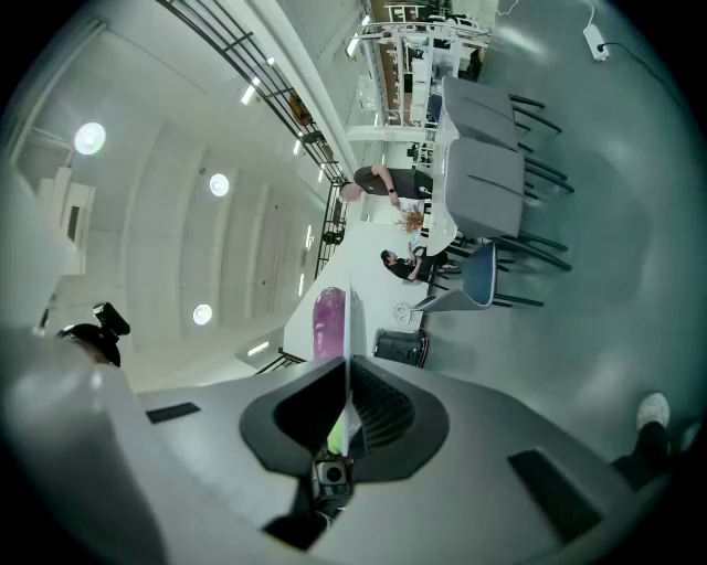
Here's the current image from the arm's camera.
### Give me the range from the camera to the surface at (429, 363). [meters] Leave out the unit.
3.10

### The surface at (304, 214) is how far from the surface at (429, 363), in meters? Leave out the unit.
8.32

### Tell me the distance from the viewpoint to the surface at (261, 242). [meters] Leave out the unit.
6.31

### How far back from the lens is the surface at (241, 321), in meters? Leave out the unit.
6.09

### Compare the surface at (215, 200) with the surface at (304, 214): which one is closer to the camera?
surface at (215, 200)

### Let me check the distance from the surface at (388, 327) to the surface at (261, 242). [meters] Leave out the unit.
5.84

